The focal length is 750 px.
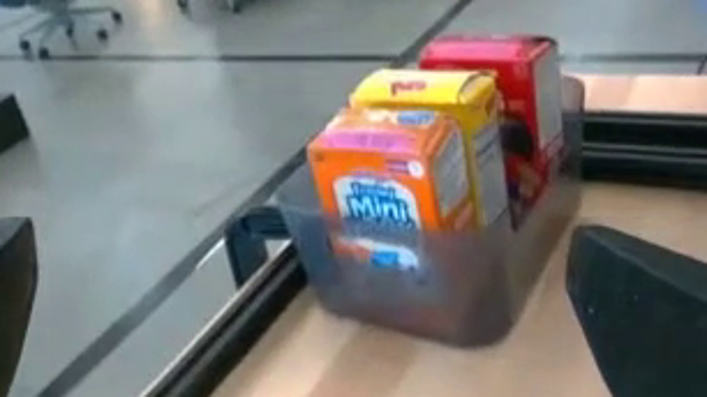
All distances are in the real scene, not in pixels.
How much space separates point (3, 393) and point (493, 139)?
371mm

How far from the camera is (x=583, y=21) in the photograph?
313.6 cm

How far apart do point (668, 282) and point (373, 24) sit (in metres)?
3.62

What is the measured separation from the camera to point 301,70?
3.27m

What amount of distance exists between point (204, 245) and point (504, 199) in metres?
1.82

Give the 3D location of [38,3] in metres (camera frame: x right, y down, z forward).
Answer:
(-1.985, -1.225, 4.398)

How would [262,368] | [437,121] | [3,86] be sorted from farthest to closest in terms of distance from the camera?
[3,86] → [262,368] → [437,121]

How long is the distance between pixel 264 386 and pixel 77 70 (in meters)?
3.86

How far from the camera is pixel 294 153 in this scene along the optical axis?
2607 mm

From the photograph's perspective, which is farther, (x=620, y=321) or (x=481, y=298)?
(x=481, y=298)

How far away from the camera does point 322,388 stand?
425mm

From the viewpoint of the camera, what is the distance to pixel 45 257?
230.0 cm

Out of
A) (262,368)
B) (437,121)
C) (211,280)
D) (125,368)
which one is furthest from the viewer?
(211,280)

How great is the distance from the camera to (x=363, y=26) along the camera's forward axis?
3606 millimetres

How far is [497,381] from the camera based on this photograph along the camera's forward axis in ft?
1.35

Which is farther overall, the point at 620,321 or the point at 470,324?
the point at 470,324

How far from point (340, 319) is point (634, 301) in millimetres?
378

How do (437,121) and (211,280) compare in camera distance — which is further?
(211,280)

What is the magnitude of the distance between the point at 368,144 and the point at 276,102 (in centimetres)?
267.1

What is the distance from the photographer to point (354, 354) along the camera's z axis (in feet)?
1.46

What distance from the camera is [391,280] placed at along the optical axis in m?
0.43

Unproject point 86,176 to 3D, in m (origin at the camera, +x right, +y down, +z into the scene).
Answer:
(-1.018, -0.080, 2.751)

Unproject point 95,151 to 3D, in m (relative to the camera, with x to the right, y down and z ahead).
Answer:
(-1.055, -0.190, 2.949)
